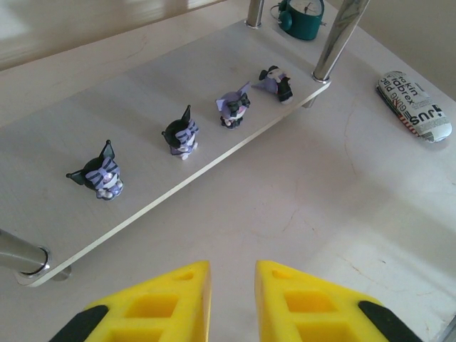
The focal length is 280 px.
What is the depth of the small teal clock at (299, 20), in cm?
56.0
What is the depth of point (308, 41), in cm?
60.2
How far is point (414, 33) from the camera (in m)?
0.63
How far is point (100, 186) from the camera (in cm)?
28.0
